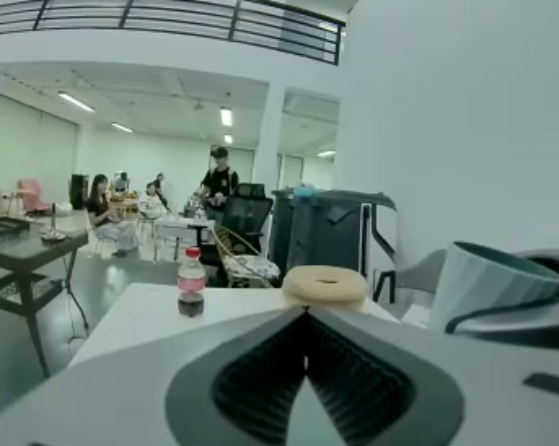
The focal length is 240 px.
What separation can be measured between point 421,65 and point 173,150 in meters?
5.64

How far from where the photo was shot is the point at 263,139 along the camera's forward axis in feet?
9.29

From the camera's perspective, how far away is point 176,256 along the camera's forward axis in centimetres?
322.8

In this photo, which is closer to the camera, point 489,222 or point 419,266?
point 489,222

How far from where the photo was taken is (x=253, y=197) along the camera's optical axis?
2451 millimetres

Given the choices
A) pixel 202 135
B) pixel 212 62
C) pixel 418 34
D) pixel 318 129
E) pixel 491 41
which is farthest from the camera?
pixel 202 135

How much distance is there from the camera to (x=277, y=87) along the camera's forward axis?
107.78 inches

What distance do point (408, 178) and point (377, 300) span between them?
3.019ft

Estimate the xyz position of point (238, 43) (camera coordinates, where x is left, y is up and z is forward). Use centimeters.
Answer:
(56.0, 224.3, 260.5)

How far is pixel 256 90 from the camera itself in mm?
3215

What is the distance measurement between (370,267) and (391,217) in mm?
372

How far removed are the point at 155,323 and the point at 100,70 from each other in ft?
12.62

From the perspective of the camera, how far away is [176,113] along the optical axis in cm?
462.7

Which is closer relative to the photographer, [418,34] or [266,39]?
[418,34]

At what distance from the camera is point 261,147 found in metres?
2.85

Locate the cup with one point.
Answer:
(492, 282)

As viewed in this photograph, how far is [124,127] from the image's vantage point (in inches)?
211.10

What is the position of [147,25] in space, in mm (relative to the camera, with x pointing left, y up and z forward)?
(1848, 2564, 2488)
